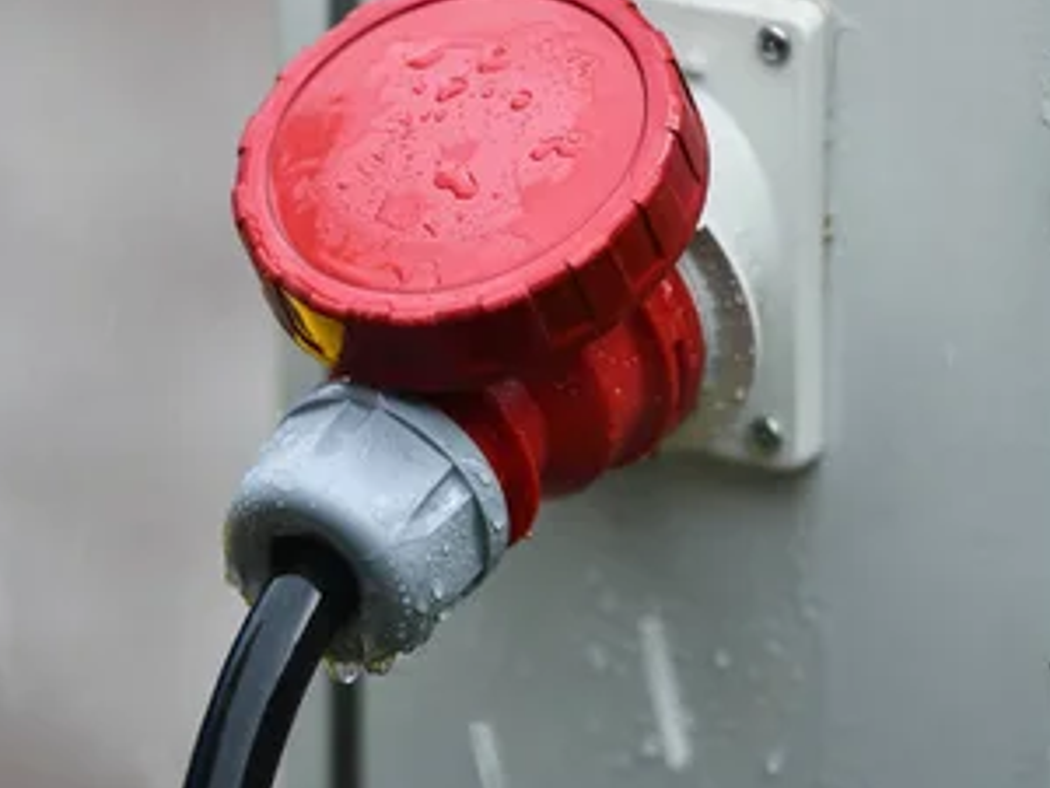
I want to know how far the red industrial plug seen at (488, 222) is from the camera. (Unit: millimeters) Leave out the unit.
972
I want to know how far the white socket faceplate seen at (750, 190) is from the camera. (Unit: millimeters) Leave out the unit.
1034
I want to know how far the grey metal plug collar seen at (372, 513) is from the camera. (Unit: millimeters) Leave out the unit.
966
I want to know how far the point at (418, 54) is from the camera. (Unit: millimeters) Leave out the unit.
1000
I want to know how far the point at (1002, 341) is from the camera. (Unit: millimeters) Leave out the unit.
1021
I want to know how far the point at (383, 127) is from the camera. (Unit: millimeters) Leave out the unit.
986
